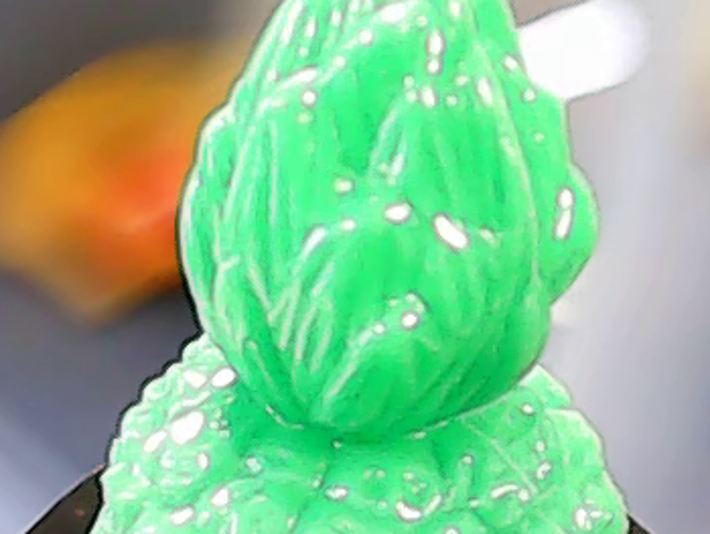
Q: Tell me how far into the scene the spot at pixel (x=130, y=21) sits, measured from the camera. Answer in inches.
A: 17.8 in.
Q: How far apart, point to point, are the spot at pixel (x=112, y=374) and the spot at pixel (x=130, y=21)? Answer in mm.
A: 170 mm.
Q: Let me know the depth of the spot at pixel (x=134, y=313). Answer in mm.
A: 351 mm.
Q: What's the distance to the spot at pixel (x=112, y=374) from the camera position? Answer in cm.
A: 32.6 cm.
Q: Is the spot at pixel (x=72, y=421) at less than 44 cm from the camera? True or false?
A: True.
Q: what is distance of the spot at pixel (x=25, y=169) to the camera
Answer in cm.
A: 41.3 cm.
